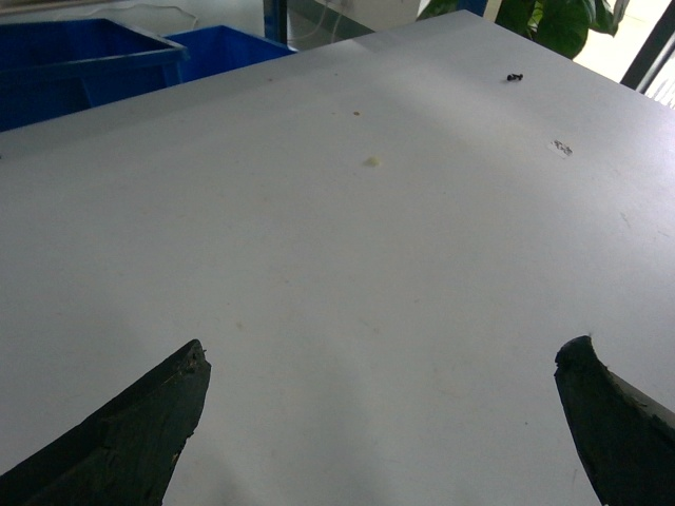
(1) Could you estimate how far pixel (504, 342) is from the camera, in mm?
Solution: 210 mm
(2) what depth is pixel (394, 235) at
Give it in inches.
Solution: 9.8 in
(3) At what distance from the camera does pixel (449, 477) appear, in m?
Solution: 0.165 m
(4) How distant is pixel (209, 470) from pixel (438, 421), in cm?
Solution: 9.3 cm
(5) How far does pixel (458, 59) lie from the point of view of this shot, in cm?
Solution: 42.1 cm
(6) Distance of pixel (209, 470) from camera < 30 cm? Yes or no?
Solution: yes
